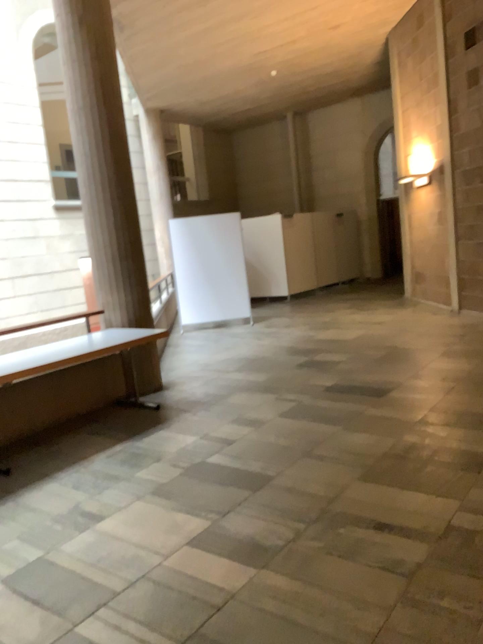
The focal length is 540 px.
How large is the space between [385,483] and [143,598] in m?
1.49

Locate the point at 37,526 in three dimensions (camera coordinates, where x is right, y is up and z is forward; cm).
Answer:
(-114, -115, 302)

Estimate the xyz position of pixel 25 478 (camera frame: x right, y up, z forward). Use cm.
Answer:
(-149, -108, 371)

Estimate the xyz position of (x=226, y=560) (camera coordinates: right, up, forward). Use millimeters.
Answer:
(-74, -1107, 2486)

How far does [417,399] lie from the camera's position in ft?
14.5

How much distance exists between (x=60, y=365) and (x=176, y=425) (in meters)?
1.04

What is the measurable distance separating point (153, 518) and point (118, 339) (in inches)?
80.2

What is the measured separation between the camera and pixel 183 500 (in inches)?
123

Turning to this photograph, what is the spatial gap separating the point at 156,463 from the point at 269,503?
41.4 inches

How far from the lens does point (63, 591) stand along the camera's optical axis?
2.39 meters

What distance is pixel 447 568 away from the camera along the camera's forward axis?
7.43ft

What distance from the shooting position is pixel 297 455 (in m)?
3.60

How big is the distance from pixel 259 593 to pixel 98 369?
304 cm

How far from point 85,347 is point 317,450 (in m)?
2.10

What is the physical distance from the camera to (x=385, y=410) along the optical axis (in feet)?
14.1

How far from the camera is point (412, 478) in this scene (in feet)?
10.2

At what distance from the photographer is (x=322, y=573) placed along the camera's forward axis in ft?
7.63

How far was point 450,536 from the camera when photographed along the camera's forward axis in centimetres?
249
